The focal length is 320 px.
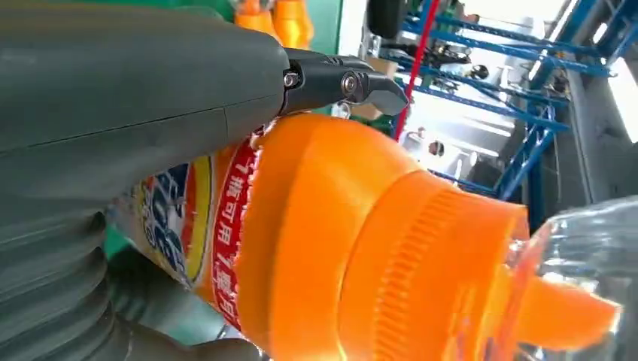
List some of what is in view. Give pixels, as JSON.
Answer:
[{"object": "bottle", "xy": [324, 226]}]

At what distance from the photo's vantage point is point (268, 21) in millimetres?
432
